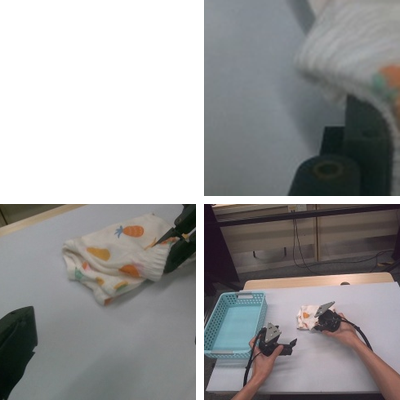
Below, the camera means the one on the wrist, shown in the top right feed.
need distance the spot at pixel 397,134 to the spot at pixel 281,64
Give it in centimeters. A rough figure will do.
6 cm
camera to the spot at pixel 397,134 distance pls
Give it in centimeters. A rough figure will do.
8 cm
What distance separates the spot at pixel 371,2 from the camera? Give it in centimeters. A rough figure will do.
9 cm
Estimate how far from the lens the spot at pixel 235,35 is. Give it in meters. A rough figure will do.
0.13 m
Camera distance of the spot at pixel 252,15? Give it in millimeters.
134 mm
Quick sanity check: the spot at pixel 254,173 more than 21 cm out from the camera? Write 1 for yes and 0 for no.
0
